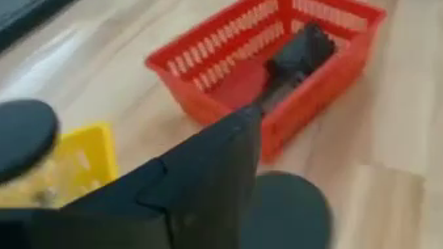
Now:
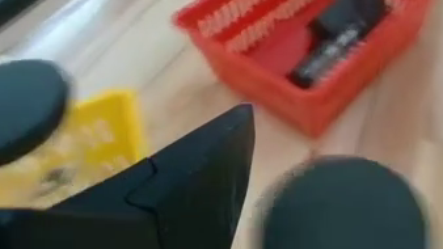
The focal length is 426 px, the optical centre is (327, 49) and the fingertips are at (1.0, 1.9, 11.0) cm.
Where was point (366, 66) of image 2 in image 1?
[314, 98]
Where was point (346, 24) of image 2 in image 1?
[300, 61]
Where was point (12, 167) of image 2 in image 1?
[9, 186]
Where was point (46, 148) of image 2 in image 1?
[34, 173]
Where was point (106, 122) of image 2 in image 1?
[85, 151]
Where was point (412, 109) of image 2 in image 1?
[352, 136]
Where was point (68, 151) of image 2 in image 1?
[51, 176]
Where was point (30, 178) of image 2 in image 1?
[22, 198]
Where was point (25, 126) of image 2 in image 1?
[24, 151]
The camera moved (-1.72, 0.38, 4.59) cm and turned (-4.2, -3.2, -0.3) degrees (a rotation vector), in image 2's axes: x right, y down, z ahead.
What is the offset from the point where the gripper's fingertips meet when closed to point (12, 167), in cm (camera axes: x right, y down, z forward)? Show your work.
Same point in image 1: (9, 186)
Lens distortion: small
Without the rotation = (9, 186) rotated by (4.2, 3.2, 0.3) degrees = (50, 146)
Parallax in x = 50 − 12 = 38 px
Pixels from centre = 50 − 327 = -277 px
Depth = (focal length × move right − pixels from centre × move ahead) ÷ parallax = (426 × (-1.72) − (-277) × 4.59) ÷ 38 = (-732.72 − (-1271.43)) ÷ 38 = 538.71 ÷ 38 = 14.2 cm
Right of the camera ≈ -10.7 cm
Down from the camera ≈ 4.0 cm
From the fingertips = (right, down, depth) − fingertips = (-10.7, 4.0, 14.2) − (1.0, 1.9, 11.0) = (-11.7, 2.1, 3.2) cm
If I closed now, would that point be between the fingertips? no
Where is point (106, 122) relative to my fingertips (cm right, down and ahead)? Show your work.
Same point in image 1: (85, 151)
Lens distortion: small, but the shift is too small to rely on once the turn is undone
Estimated depth ≈ 20.7 cm
Right of the camera = (x − centre x) × depth ÷ focal length = (106 − 327) × 20.7 ÷ 426 = -10.7 cm
Down from the camera = (y − centre y) × depth ÷ focal length = (122 − 49) × 20.7 ÷ 426 = 3.5 cm
From the fingertips = (right, down, depth) − fingertips = (-10.7, 3.5, 20.7) − (1.0, 1.9, 11.0) = (-11.7, 1.6, 9.7) cm
If I closed now, would that point be between the fingertips? no
